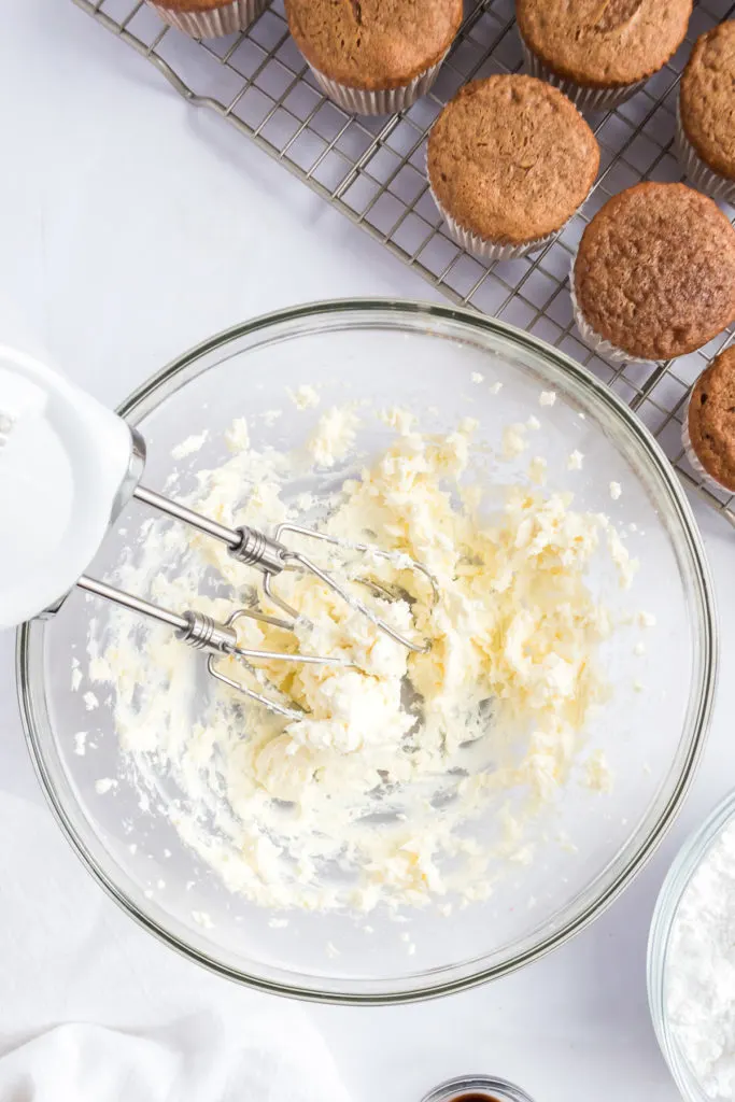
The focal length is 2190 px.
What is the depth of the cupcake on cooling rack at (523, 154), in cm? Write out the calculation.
Opposite edges: (512, 75), (512, 257)
True span ~ 6.8 cm
Apparent span = 257 - 75 = 182 px
Depth = focal length * true span / apparent span = 2190 * 6.8 / 182 = 81.8 cm
